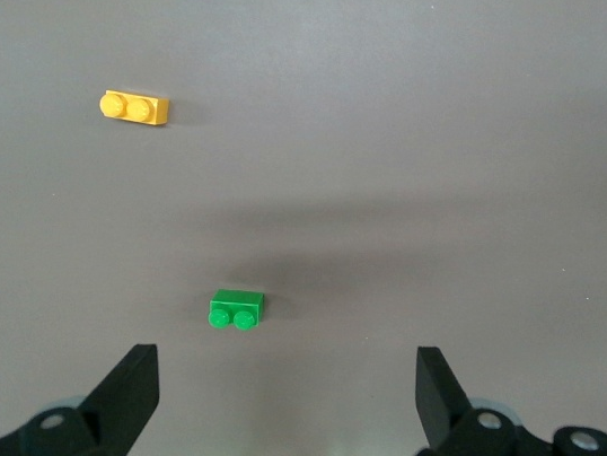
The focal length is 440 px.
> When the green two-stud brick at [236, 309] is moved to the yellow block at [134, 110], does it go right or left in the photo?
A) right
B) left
B
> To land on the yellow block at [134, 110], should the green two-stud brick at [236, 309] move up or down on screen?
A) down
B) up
B
